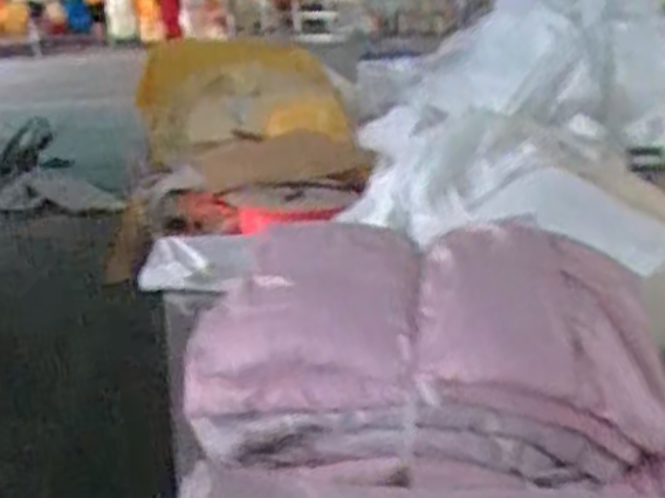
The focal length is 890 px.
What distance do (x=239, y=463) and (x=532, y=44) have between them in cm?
208.4

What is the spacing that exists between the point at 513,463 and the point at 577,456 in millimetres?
61

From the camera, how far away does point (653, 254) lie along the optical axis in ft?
5.230

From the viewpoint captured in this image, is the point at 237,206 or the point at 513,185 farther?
the point at 237,206

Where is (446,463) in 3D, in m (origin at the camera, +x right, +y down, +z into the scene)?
(0.111, 0.209, 0.866)

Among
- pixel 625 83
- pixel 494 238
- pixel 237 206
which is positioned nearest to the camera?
pixel 494 238

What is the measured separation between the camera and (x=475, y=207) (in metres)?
1.557

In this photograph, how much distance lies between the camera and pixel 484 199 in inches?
60.95

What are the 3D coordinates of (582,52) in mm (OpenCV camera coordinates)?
(746, -586, 2659)

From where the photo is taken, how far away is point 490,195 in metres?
1.545

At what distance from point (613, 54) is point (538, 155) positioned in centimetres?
129.7

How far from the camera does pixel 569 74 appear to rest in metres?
2.659

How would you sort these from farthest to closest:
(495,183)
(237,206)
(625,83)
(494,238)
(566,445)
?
(625,83) > (237,206) > (495,183) > (494,238) > (566,445)

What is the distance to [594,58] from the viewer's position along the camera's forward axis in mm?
2664

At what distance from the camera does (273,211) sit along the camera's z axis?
6.571 ft

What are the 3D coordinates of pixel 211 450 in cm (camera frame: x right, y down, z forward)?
(-12.6, 21.0, 92.2)

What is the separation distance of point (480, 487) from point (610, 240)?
0.856m

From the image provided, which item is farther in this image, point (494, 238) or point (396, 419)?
point (494, 238)

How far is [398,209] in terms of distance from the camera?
1.619 metres

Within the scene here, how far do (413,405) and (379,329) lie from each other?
0.259ft

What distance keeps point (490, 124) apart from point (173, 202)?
1180mm

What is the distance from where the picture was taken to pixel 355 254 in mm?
1098
